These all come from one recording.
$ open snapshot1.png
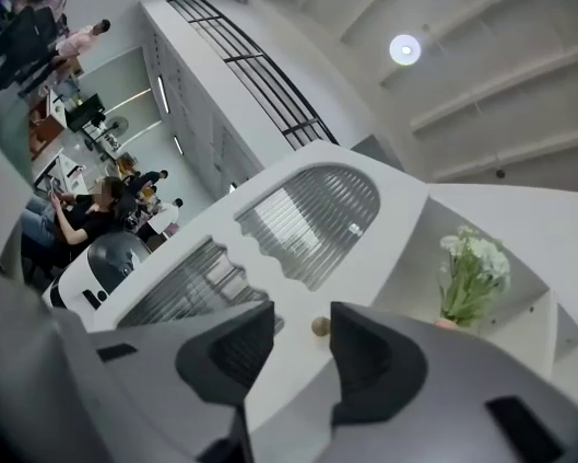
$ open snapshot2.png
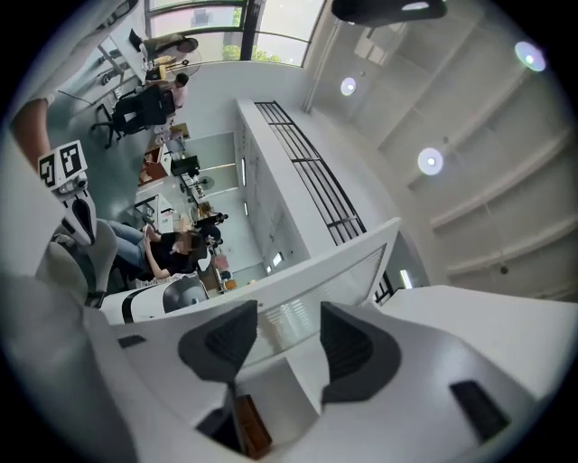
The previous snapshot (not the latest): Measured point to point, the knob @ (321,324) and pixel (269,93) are 274 cm apart.
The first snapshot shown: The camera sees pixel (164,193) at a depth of 528 cm.
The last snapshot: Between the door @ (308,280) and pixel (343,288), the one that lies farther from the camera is pixel (343,288).
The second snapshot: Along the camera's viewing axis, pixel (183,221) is 335 cm out.
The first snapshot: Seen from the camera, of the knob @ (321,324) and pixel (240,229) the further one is pixel (240,229).
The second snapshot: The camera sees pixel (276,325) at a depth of 20 cm.
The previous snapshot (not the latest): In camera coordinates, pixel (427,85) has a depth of 203 cm.
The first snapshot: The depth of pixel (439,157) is 301 cm.
